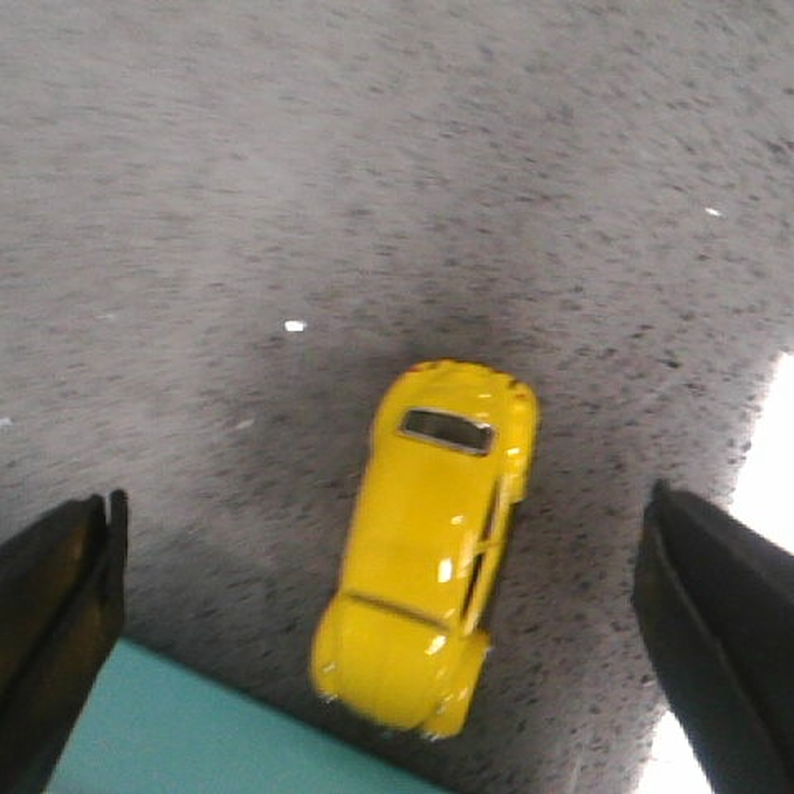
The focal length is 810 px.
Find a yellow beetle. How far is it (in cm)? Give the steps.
Pixel: (401, 645)
Edge pixels: (379, 723), (478, 364)
Apparent span = sqrt((478 - 379)**2 + (723 - 364)**2) = 372 px
Real span ~ 10.3 cm
Distance = focal length * real span / apparent span = 810 * 10.3 / 372 = 22.4 cm
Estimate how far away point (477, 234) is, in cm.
25.7
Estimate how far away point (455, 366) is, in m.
0.239
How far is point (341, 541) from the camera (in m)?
0.258
